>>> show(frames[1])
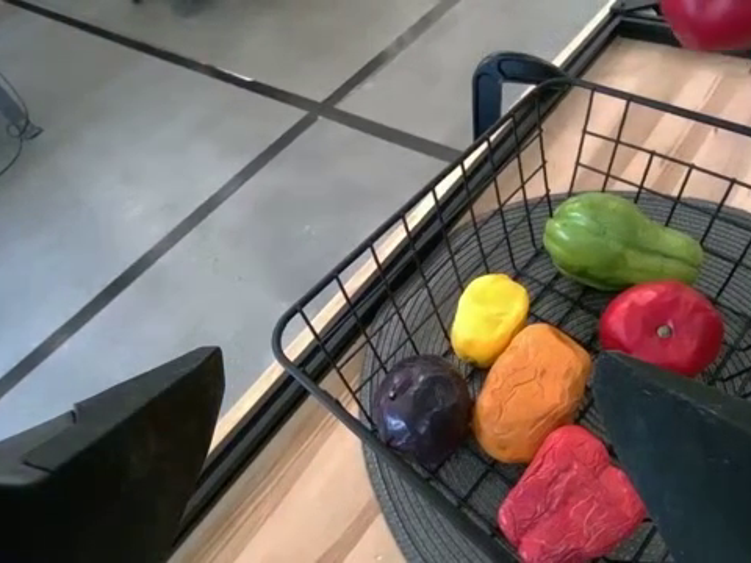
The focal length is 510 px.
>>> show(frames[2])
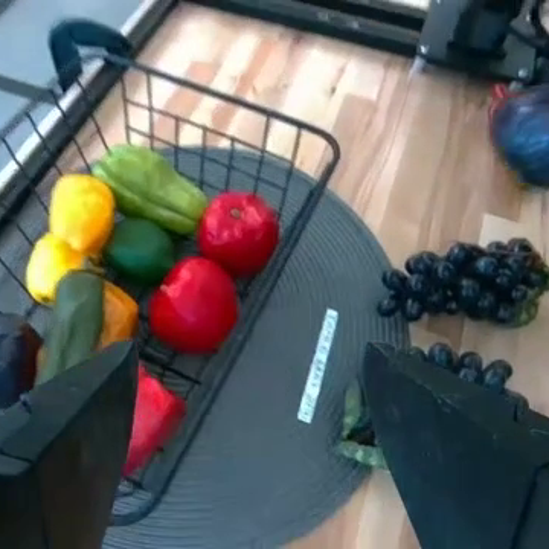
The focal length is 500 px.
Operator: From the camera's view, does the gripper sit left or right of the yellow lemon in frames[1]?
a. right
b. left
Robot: b
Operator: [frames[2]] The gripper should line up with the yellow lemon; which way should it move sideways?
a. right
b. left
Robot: b
